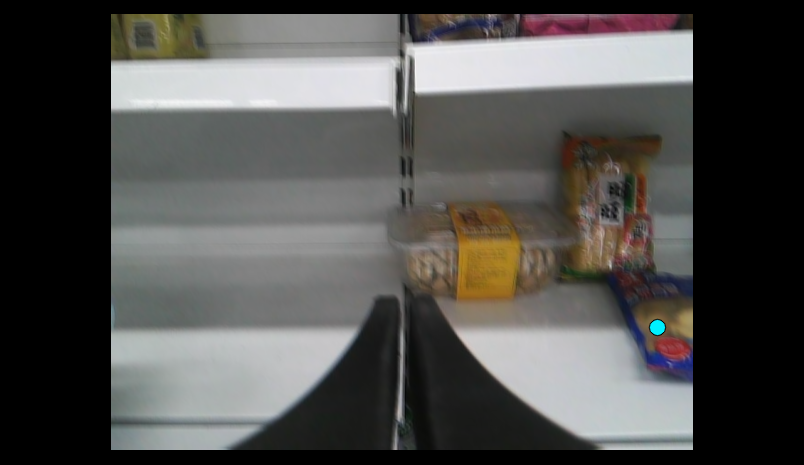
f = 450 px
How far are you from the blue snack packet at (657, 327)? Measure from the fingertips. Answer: It's 43.8 centimeters.
